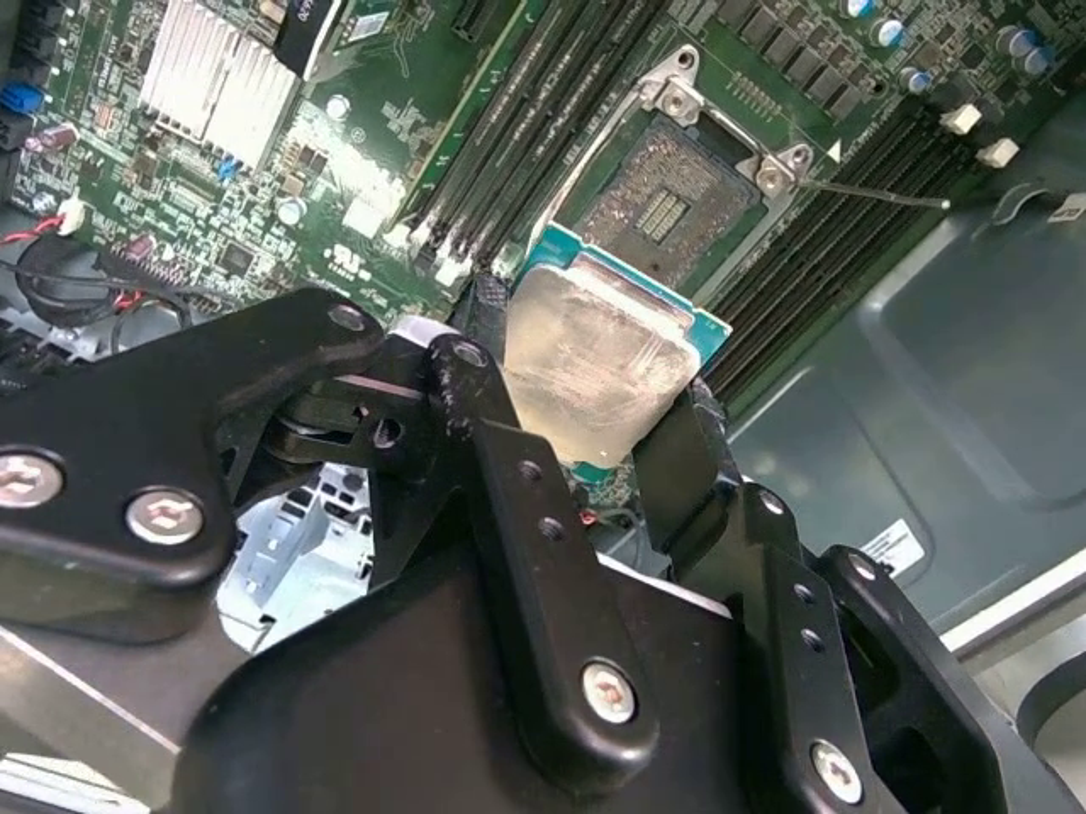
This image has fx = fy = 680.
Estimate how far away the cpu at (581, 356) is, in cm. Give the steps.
True span: about 4.0 cm
Edge pixels: (507, 311), (665, 407)
Apparent span = sqrt((665 - 507)^2 + (407 - 311)^2) = 185 px
Distance from the camera = focal length * true span / apparent span = 680 * 4.0 / 185 = 14.7 cm
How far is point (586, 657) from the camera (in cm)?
6.4
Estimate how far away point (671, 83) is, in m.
0.231
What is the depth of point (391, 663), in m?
0.062
